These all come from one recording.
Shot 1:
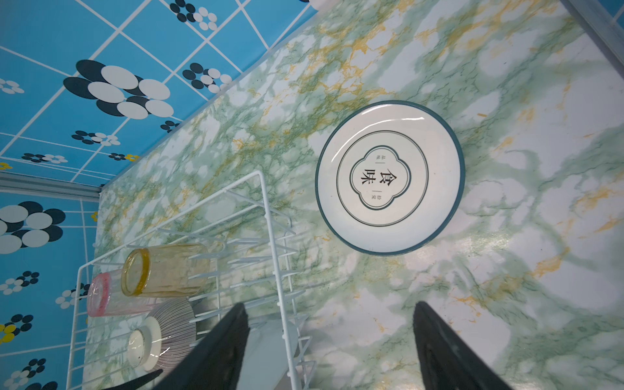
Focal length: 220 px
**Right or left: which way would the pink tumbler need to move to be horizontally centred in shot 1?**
Right.

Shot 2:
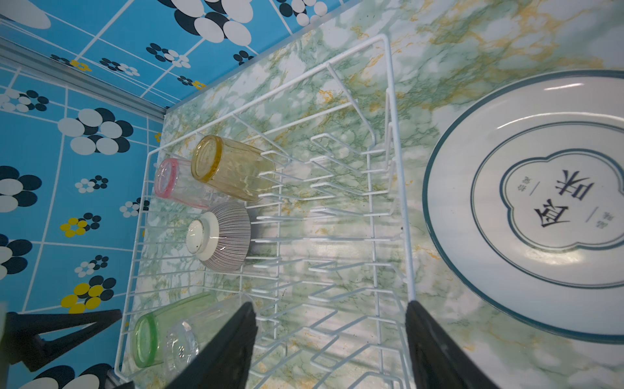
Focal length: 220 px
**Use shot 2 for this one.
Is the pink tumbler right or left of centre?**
Left.

